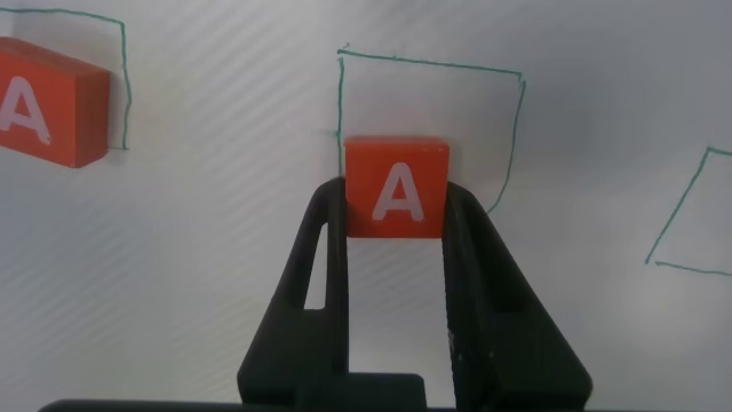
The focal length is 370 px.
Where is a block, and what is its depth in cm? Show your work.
Pixel: (396, 187)
Opposite edges: (345, 187), (446, 187)
Span in pixels = 446 − 345 = 101 px
Real span ≈ 3.0 cm
Depth = focal length × real span / span in pixels = 370 × 3.0 / 101 = 11.0 cm
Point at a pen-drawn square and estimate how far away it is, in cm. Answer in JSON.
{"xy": [502, 85], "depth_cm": 11.4}
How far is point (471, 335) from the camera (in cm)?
7.8
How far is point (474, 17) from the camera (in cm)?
10.6
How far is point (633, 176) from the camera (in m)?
0.125
